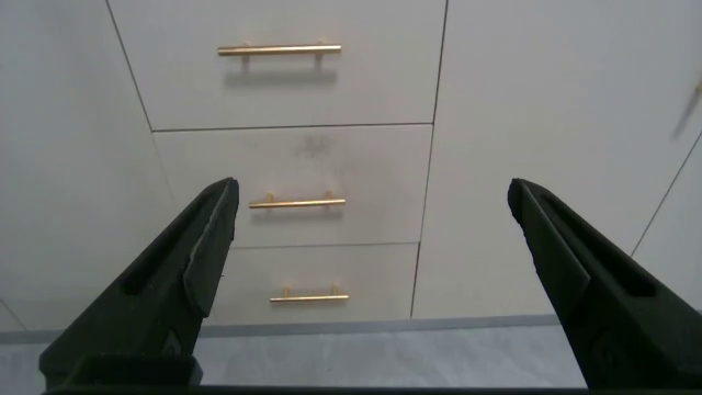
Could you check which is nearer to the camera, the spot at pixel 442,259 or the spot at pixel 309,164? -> the spot at pixel 309,164
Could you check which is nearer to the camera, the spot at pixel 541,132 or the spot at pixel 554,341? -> the spot at pixel 541,132
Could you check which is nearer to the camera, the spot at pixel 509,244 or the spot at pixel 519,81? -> the spot at pixel 519,81
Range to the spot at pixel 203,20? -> ~17.0 inches
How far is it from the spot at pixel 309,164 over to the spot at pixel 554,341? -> ~27.0 inches
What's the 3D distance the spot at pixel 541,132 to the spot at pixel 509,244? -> ~9.0 inches
